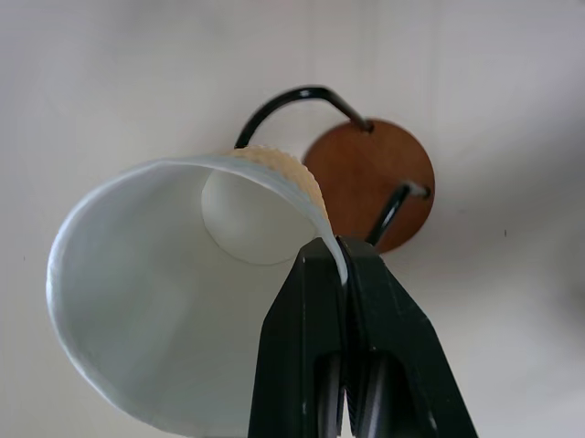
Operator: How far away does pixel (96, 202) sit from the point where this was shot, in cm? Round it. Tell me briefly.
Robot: I'd say 7cm.
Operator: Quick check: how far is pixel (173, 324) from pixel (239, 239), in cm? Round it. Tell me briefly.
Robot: It's about 6cm.
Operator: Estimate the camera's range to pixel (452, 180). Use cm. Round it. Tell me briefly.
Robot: Maybe 26cm.
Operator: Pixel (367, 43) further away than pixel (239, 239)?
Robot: yes
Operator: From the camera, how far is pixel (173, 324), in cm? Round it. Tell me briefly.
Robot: 11cm from the camera.
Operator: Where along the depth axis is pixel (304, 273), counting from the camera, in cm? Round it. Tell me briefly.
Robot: 7cm.
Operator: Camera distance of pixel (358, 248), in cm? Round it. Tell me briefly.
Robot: I'd estimate 8cm.
